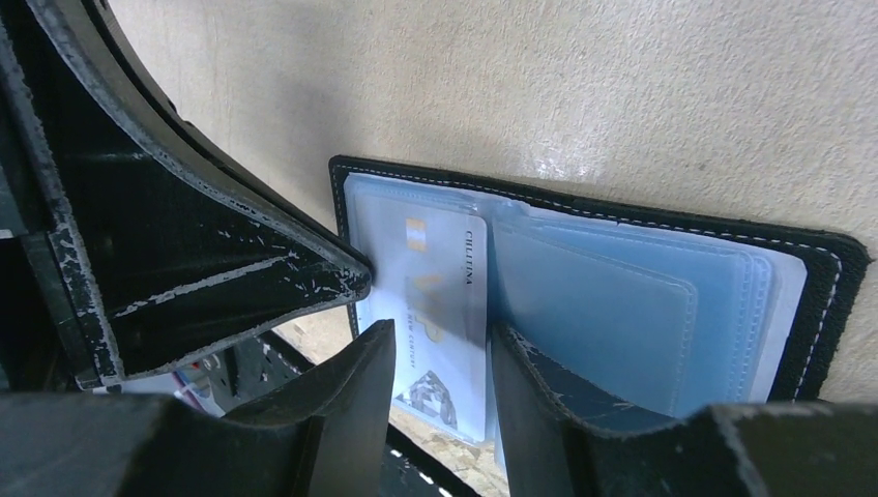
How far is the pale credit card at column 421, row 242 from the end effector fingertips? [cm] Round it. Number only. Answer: 3
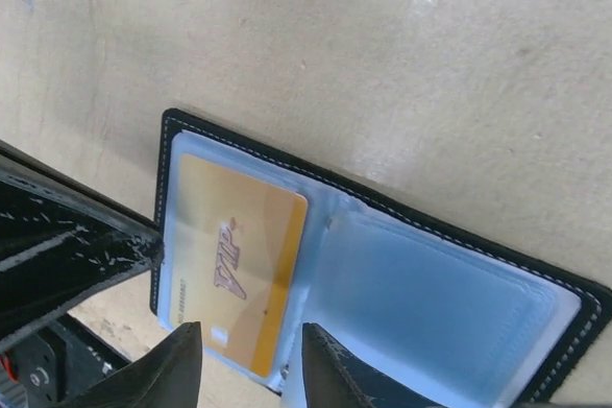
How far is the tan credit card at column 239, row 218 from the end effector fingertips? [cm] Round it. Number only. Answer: 5
